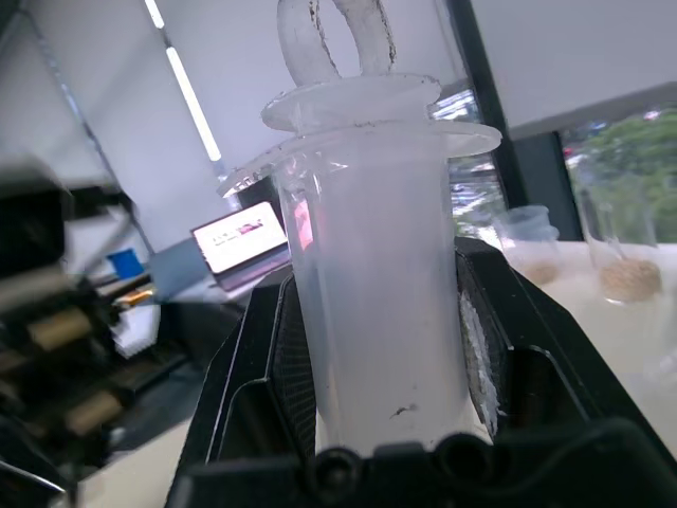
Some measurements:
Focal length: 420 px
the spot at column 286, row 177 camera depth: 7.8 cm
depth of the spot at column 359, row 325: 7.7 cm
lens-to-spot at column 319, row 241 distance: 7.7 cm
